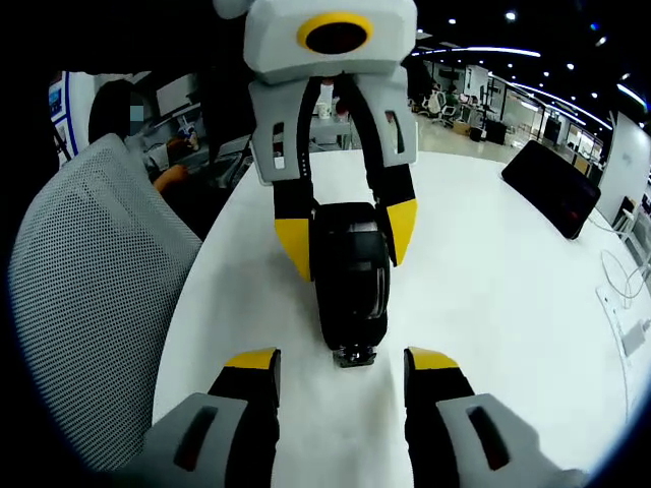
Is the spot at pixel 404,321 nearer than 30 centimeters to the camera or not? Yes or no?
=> Yes.
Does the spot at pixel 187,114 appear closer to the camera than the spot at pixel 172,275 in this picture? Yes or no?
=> No.
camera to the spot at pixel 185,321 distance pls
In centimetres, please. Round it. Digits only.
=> 16
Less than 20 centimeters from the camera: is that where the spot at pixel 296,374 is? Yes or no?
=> Yes.
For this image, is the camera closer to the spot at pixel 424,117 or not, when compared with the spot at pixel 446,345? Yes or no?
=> No.
